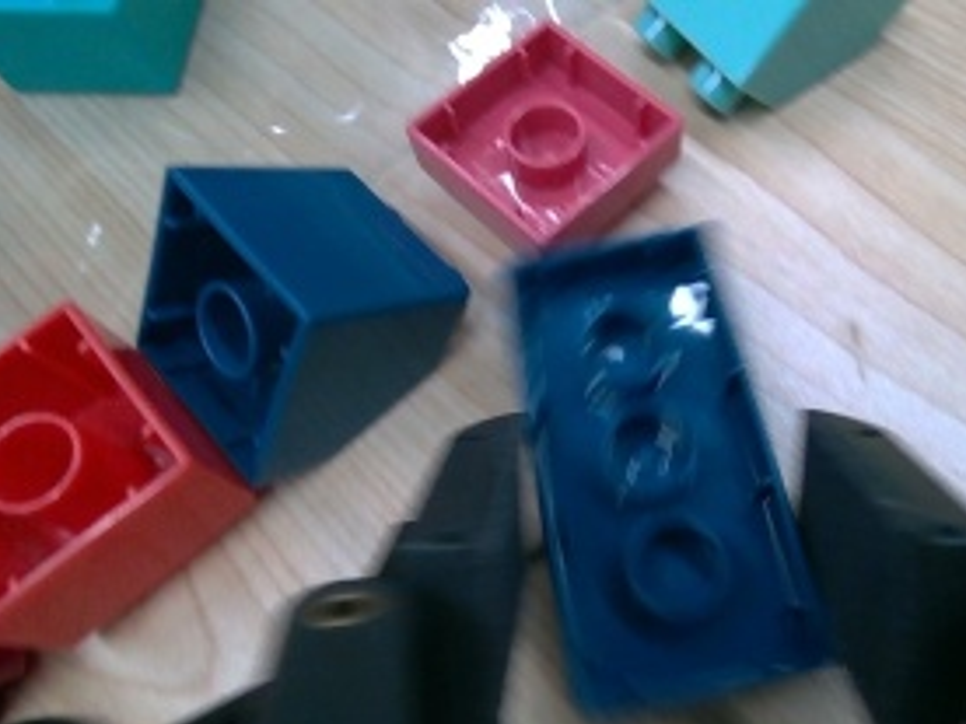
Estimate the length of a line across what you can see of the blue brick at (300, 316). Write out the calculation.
True span ≈ 4.1 cm
Endpoints: (173, 169), (381, 410)
Apparent span = √((381 − 173)² + (410 − 169)²) = 318 px
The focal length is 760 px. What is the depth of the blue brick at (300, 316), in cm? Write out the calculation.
Depth = focal length × true span / apparent span = 760 × 4.1 / 318 = 9.8 cm
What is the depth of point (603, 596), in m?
0.100
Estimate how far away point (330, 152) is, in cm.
13.5
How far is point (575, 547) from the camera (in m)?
0.096
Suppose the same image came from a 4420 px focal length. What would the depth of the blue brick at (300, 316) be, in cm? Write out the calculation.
Depth = focal length × true span / apparent span = 4420 × 4.1 / 318 = 57.0 cm
